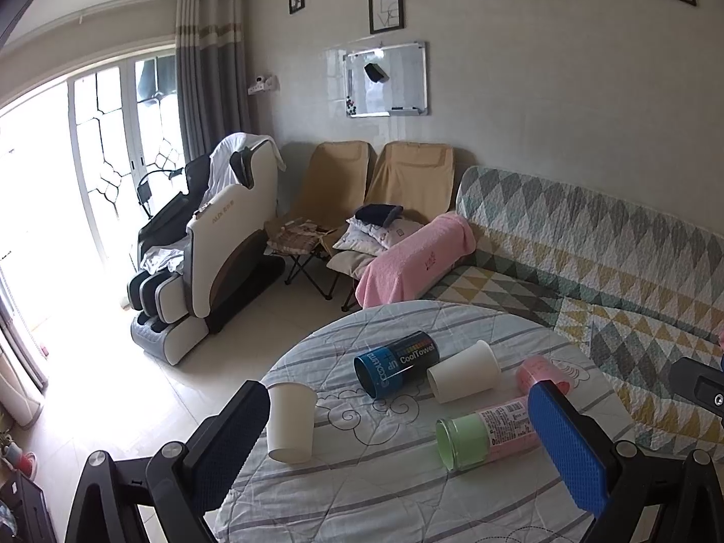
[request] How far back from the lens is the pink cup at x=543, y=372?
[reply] It's about 37.4 centimetres away.
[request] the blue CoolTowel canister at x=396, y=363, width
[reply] I'd say 5.9 centimetres.
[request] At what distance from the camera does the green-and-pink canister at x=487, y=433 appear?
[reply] 30.3 centimetres.
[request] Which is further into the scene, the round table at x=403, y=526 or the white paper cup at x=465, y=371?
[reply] The white paper cup, it's more distant.
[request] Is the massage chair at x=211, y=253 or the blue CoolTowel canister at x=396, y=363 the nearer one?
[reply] Going with the blue CoolTowel canister.
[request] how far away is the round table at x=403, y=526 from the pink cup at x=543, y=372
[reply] The distance is about 26.0 centimetres.
